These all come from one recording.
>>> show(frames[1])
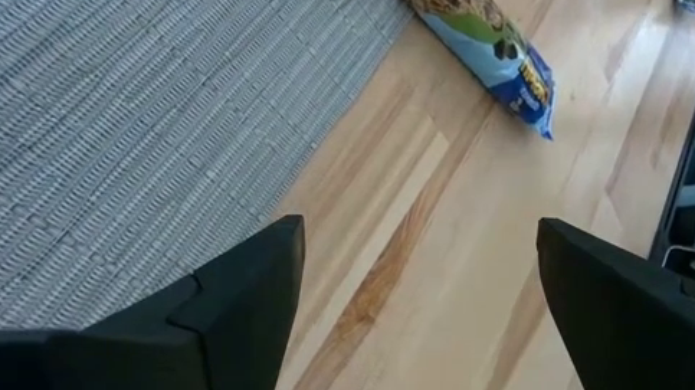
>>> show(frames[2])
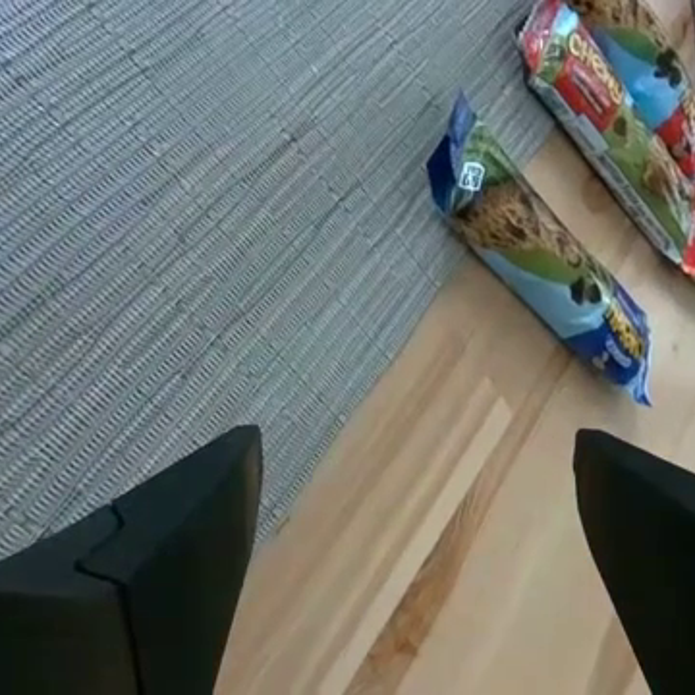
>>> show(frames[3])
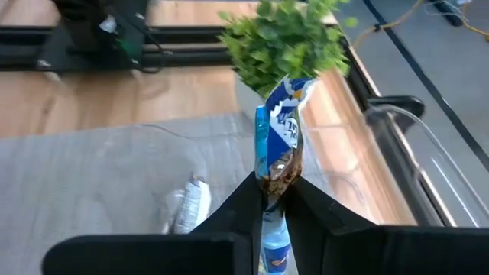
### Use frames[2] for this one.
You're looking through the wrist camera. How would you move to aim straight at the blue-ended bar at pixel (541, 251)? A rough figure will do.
It needs 44 millimetres to the right and 17 millimetres up.

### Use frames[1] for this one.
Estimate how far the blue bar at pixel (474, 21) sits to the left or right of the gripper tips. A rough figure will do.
26 millimetres to the right, approximately.

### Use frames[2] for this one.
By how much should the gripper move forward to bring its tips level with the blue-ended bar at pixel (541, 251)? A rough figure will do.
Estimated 103 millimetres.

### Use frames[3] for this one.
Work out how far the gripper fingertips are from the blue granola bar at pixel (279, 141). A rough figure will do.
Around 30 millimetres, I'd say.

